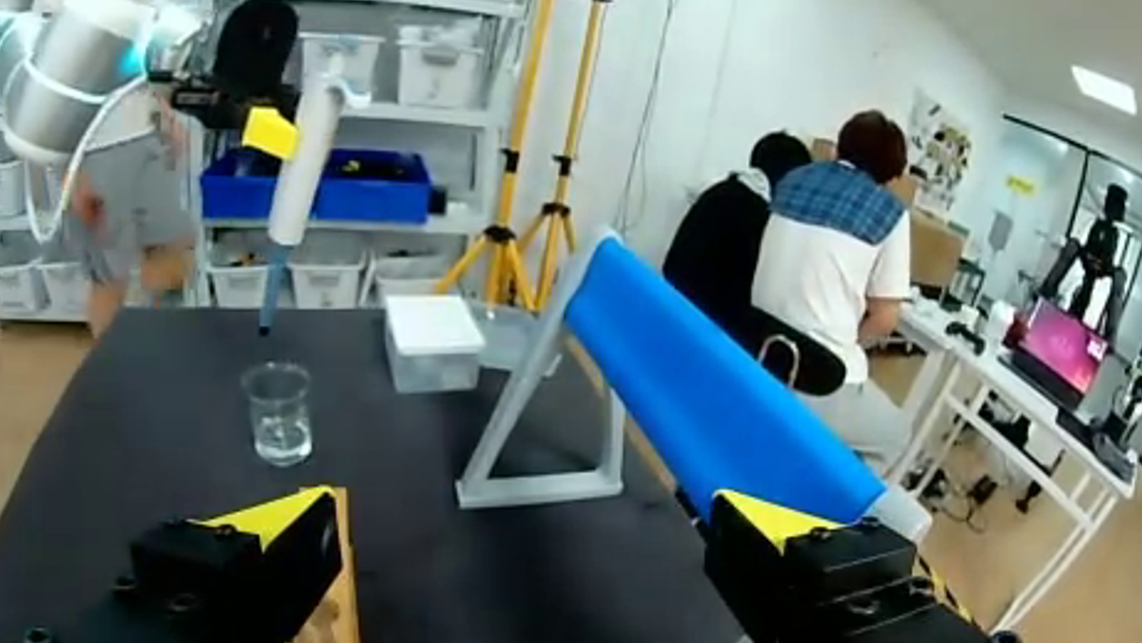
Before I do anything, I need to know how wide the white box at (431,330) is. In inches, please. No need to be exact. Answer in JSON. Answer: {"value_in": 4}
